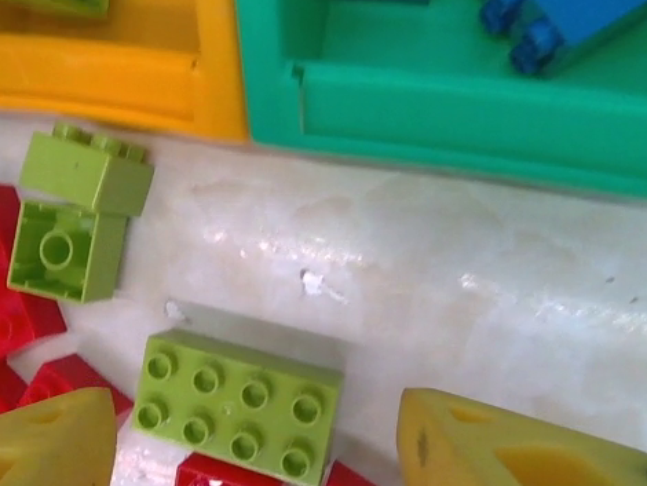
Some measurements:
### If the orange bin located at <157, 66> were picked up and set down at the lime eight-stud brick located at <255, 410>, which way would it have moved across the image: left or right?
(A) right
(B) left
A

### Is it true that advancing the gripper 0.047 meters would make its fingertips undershoot the orange bin located at <157, 66>?
(A) Yes
(B) No
A

### vertically in the picture, does the orange bin located at <157, 66> go down or up to reach the lime eight-stud brick located at <255, 410>?
(A) down
(B) up
A

### Does a forward translation of 0.08 meters leave the gripper's fingertips short of the point level with the lime eight-stud brick located at <255, 410>?
(A) Yes
(B) No
B

